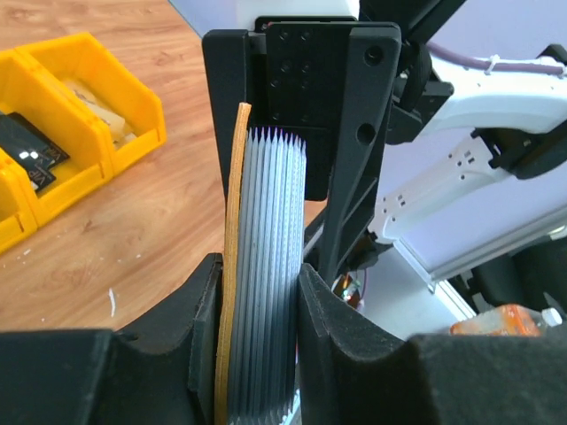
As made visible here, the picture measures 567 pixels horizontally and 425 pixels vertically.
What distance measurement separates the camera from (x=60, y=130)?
0.467 meters

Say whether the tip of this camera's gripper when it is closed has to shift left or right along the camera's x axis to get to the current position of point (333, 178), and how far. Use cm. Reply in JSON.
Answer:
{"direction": "right", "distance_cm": 3.0}

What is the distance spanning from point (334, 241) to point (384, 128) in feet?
0.201

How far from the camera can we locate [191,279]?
0.117 metres

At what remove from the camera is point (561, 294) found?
7.298 feet

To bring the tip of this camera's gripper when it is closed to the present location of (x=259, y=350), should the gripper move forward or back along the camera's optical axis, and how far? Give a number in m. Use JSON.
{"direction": "back", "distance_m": 0.041}

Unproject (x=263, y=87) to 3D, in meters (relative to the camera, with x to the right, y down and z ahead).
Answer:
(-0.010, -0.062, 0.189)

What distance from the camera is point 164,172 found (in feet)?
1.933

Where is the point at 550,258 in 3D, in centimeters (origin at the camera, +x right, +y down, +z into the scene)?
(168.4, 29.4, 246.8)

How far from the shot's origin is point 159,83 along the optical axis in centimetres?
68.8

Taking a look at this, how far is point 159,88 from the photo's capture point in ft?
2.238

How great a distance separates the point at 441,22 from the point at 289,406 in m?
0.253

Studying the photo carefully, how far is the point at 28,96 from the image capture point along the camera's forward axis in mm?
453

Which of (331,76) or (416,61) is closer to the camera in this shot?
(331,76)

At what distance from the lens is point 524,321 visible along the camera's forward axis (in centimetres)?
74.9

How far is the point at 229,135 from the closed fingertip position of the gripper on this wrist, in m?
0.067

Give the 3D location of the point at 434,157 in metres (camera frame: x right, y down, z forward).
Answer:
(0.326, -0.120, 0.843)

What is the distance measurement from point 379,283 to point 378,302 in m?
0.049

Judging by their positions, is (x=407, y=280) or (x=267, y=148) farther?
(x=407, y=280)

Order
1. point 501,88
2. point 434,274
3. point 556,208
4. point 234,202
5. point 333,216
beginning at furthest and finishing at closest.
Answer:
point 434,274, point 556,208, point 501,88, point 333,216, point 234,202

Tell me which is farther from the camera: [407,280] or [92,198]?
[407,280]

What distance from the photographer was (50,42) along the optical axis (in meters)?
0.482

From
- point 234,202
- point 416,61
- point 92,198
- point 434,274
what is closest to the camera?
point 234,202

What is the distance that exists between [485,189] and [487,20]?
322 mm

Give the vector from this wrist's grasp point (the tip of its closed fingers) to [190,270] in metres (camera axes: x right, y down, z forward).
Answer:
(-0.122, 0.061, 0.377)

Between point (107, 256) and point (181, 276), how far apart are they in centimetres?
9.9

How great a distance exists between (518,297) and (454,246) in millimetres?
1812
